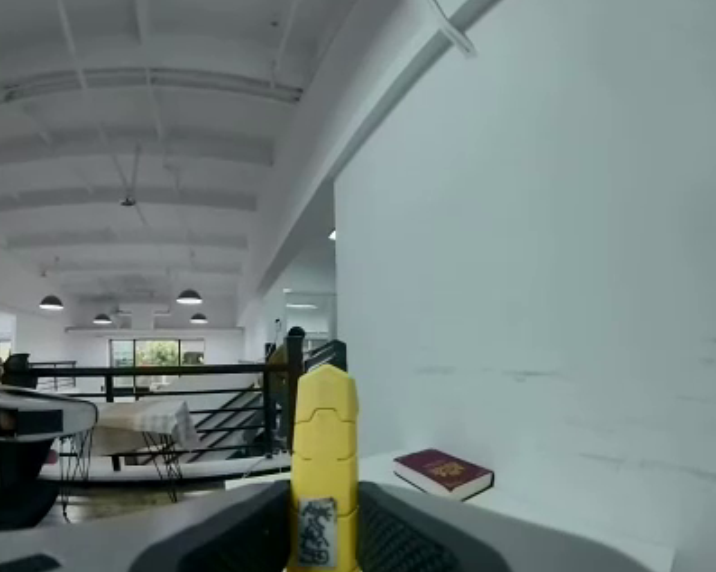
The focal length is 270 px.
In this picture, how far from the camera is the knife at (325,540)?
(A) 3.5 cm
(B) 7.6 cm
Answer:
B
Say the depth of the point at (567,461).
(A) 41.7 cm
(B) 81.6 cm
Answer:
A
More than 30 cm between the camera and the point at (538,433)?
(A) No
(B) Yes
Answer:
B
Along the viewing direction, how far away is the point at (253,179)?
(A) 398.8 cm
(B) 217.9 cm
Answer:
A
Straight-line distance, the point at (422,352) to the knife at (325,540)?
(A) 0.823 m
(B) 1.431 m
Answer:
A
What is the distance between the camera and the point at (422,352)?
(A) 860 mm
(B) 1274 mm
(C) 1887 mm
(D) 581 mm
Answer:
A
